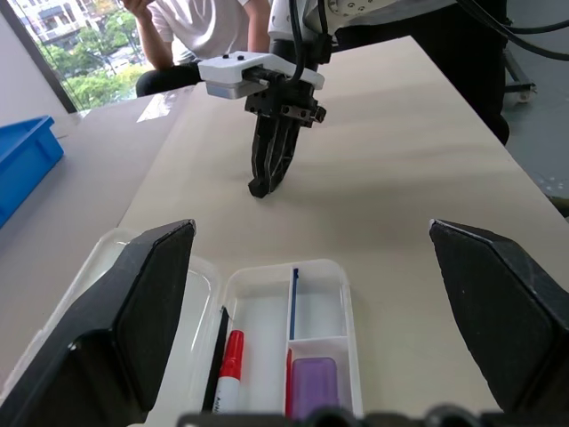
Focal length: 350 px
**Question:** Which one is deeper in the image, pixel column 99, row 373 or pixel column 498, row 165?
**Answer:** Pixel column 498, row 165.

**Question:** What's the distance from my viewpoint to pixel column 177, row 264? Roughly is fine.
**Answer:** Approx. 9 cm.

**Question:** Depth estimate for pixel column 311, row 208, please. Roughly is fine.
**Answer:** Approx. 32 cm.

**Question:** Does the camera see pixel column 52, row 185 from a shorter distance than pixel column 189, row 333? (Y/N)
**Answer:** N.

